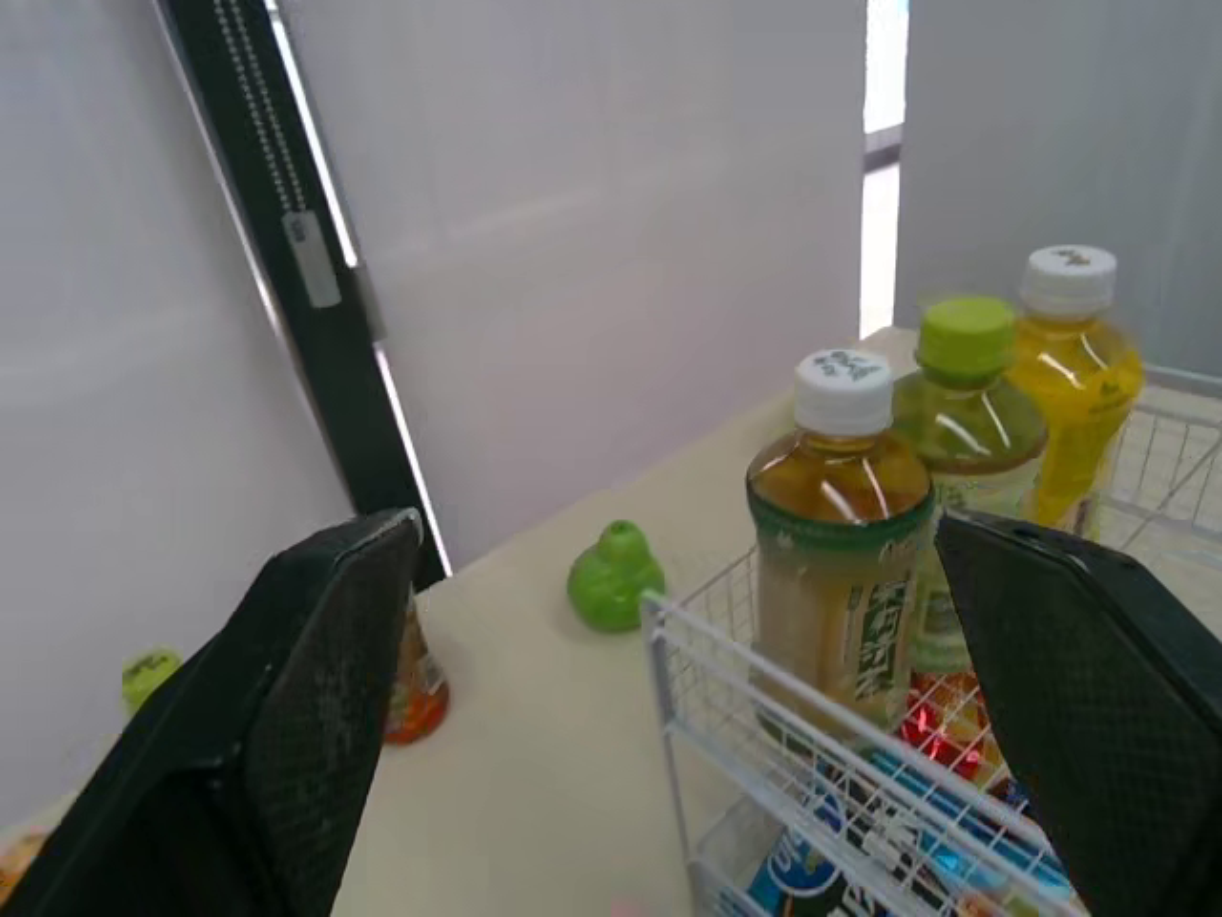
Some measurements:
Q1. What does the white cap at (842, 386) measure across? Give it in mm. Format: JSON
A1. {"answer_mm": 28}

